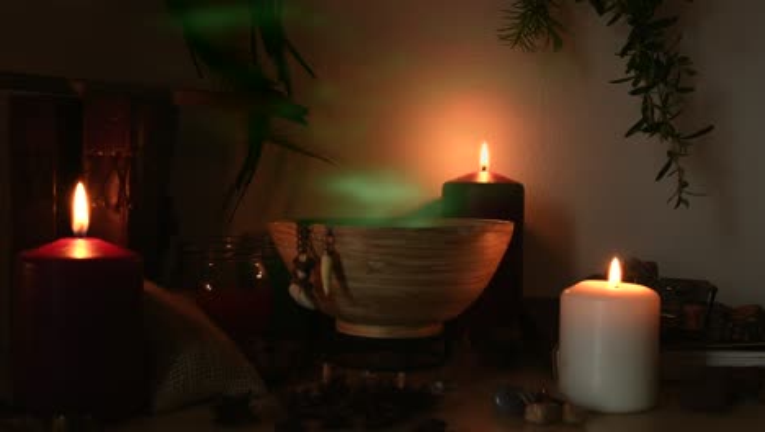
Tell me the distance from the viewpoint to the red candle at x=80, y=326.

839 mm

What's the 3D distance the red candle at x=80, y=326 to the wooden bowl at x=399, y=270?

209 mm

Depth to the bowl rim at x=396, y=223, please.

1107 mm

Depth reading at the point at x=461, y=69?

1169 mm

whats closer to the camera the wooden bowl at x=399, y=270 or the black candle at x=510, y=267

the wooden bowl

